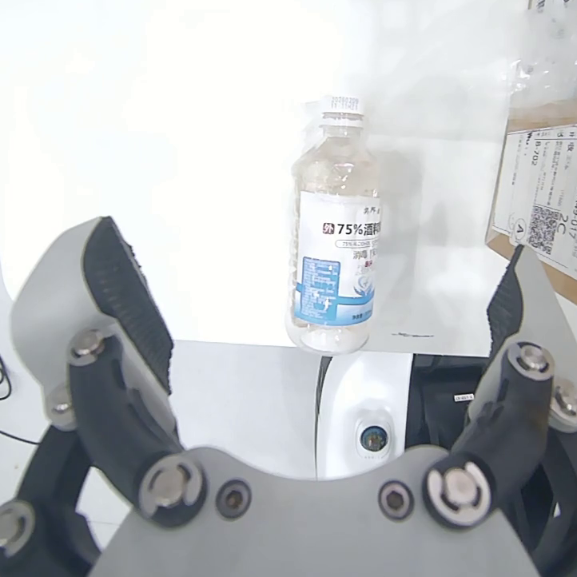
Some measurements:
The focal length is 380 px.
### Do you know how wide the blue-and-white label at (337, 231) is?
5 cm.

